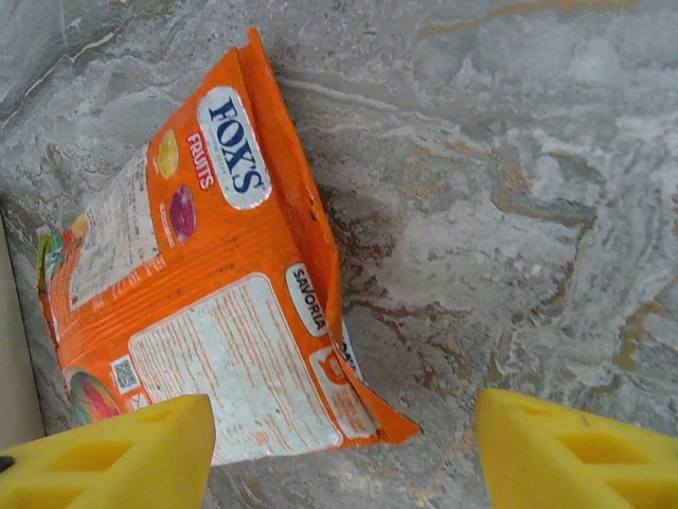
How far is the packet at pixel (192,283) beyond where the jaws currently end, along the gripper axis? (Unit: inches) 1.8 in.
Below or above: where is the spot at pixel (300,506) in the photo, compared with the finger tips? Below.
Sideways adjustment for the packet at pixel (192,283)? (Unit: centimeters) Left 4.8 cm.
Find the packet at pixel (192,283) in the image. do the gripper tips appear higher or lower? Lower.
